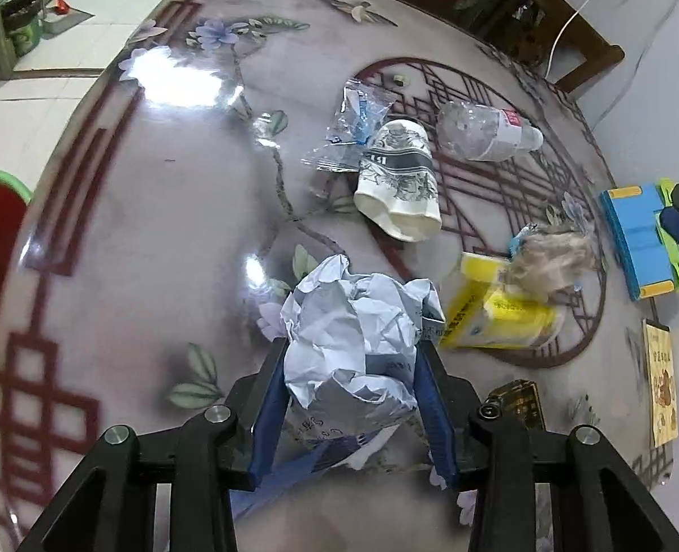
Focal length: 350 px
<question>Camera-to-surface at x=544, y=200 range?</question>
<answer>15.5 in</answer>
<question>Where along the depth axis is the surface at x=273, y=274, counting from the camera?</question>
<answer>8.9 in</answer>
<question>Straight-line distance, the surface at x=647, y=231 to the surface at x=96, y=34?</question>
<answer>83.7 in</answer>
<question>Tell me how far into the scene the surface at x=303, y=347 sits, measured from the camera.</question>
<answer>4.2 in</answer>
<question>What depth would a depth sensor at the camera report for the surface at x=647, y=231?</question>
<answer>16.7 in</answer>
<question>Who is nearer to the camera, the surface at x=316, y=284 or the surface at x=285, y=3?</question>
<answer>the surface at x=316, y=284</answer>
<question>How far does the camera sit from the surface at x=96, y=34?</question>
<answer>41.4 in</answer>
